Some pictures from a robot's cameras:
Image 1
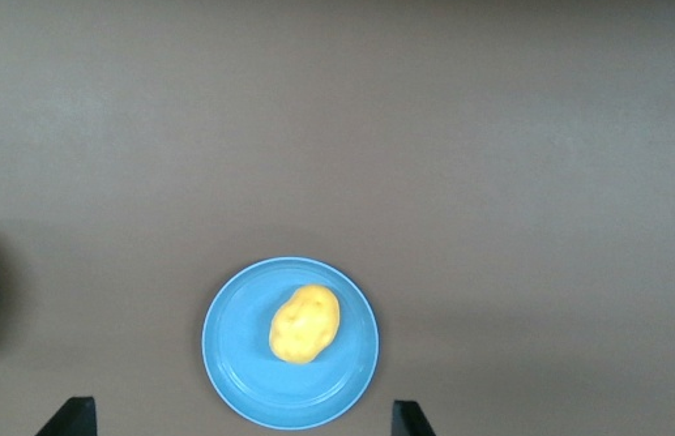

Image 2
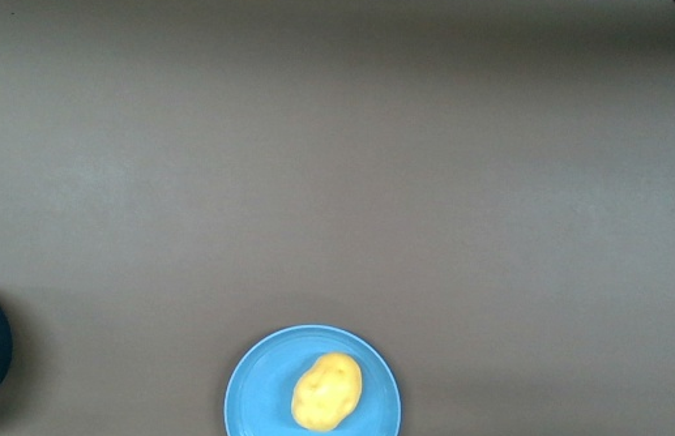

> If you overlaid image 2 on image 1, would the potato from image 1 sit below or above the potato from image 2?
Above.
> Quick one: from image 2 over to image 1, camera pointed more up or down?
Down.
